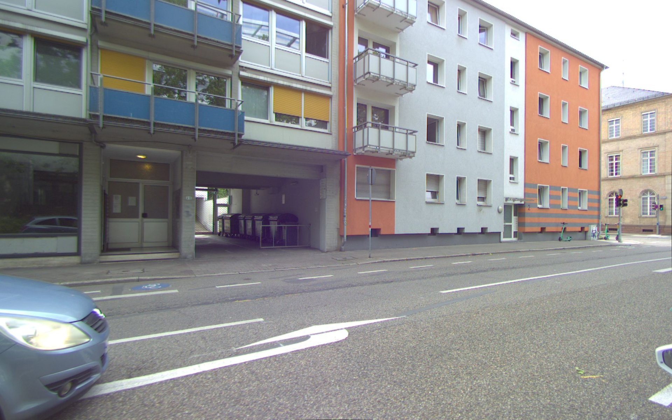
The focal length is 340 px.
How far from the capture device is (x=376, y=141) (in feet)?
44.2

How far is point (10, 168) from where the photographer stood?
53.1 ft

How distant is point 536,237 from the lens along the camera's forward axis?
21.7 meters

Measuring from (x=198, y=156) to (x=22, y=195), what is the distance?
47.6 feet

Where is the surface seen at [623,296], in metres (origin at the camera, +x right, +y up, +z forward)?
(5.22, -1.48, 6.33)

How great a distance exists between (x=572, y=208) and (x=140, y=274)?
2599 cm

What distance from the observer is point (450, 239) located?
17555mm

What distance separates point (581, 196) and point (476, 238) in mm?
11855

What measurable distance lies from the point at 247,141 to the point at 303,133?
108 inches

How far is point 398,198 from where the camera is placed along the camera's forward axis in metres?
15.5

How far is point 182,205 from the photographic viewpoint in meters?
11.0

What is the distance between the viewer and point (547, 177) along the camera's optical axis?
22.0 metres

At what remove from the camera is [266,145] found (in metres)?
11.5

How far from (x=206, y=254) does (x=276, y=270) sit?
3260 mm

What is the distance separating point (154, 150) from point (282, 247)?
5463mm

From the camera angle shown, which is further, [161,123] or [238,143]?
[238,143]

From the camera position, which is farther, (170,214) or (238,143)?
(170,214)

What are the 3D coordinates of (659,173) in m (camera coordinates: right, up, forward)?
(32.87, 3.87, 35.30)

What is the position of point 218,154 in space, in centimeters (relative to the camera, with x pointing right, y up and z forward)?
(-420, 197, 1207)

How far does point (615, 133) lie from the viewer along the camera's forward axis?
3860cm

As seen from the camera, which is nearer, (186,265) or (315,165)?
(186,265)

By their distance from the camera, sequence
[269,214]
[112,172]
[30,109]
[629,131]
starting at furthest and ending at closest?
1. [629,131]
2. [269,214]
3. [112,172]
4. [30,109]

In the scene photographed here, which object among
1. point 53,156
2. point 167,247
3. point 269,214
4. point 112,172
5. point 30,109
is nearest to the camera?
point 30,109
